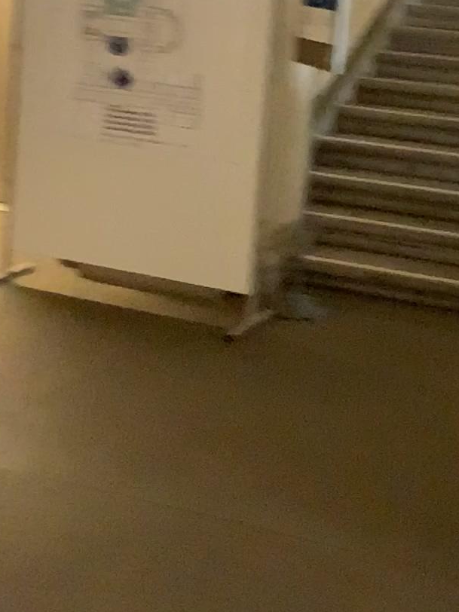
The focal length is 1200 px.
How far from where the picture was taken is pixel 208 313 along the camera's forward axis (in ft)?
16.5

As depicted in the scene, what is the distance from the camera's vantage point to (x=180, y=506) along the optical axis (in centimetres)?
340

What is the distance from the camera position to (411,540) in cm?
329

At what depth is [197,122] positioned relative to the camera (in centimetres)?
491

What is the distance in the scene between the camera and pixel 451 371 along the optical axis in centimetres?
464

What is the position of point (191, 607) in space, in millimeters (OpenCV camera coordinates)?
(-83, 696, 2908)

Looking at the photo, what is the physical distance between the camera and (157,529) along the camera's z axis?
327 centimetres

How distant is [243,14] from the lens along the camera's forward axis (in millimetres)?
4699

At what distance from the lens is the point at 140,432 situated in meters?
3.87

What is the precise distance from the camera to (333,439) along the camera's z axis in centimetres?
392
